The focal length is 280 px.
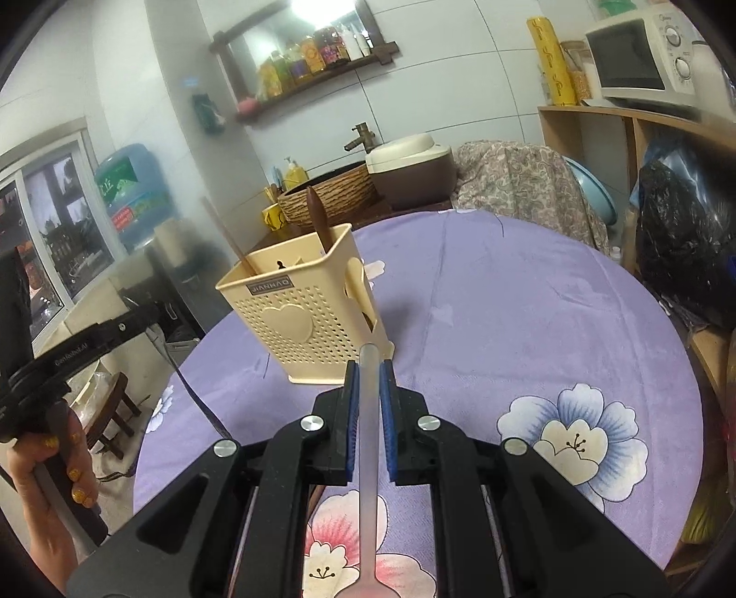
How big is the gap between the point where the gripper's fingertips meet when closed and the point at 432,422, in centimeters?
5.9

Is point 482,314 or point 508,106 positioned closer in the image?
point 482,314

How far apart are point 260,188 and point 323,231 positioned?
3.696 ft

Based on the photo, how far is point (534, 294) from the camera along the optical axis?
1.002 feet

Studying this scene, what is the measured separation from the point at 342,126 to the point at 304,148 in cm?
20.4

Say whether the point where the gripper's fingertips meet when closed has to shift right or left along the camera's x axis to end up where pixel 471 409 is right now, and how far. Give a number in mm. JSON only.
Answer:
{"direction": "right", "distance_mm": 91}

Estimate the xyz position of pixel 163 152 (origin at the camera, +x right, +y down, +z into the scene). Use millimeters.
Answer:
(-820, -583, 799)

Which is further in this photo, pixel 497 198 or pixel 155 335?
pixel 155 335

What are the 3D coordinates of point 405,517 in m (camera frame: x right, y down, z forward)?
(0.028, 0.167, 0.166)

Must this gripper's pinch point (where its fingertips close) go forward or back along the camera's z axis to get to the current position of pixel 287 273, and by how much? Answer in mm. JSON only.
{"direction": "forward", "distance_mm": 94}

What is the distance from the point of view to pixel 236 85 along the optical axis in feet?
3.127

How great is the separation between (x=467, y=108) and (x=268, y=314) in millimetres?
1129

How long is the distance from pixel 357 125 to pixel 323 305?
0.986 m

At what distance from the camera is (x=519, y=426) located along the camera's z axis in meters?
0.192

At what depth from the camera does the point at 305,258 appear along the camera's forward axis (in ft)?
0.964

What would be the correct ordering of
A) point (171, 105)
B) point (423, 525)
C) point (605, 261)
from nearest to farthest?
1. point (423, 525)
2. point (605, 261)
3. point (171, 105)

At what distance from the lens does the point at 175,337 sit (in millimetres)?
1010

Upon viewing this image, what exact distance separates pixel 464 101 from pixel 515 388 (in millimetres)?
1129

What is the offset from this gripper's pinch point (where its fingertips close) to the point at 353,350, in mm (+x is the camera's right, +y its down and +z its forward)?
(-16, 15, 143)

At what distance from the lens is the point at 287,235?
1030 mm

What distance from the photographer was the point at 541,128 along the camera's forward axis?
86.9cm

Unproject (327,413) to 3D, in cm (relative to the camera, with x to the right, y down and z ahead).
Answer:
(-1.3, 3.7, 8.4)

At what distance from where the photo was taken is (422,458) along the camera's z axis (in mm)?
65

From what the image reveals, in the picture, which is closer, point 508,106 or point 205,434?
point 205,434

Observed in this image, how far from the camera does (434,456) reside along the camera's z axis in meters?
0.063

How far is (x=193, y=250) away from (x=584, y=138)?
1643 mm

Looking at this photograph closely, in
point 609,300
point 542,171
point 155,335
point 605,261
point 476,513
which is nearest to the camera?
point 476,513
